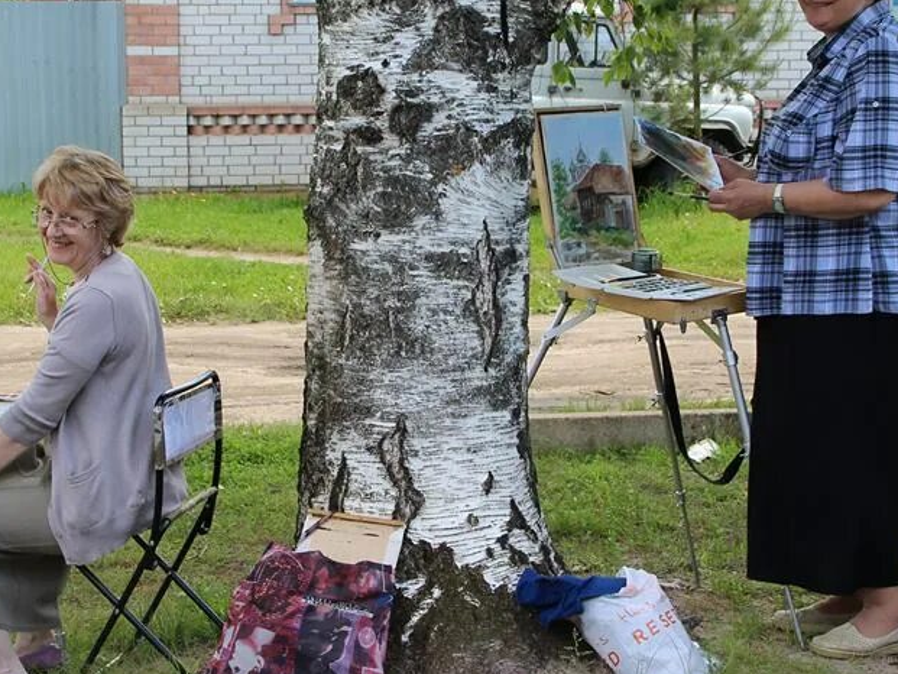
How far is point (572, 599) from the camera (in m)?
4.020
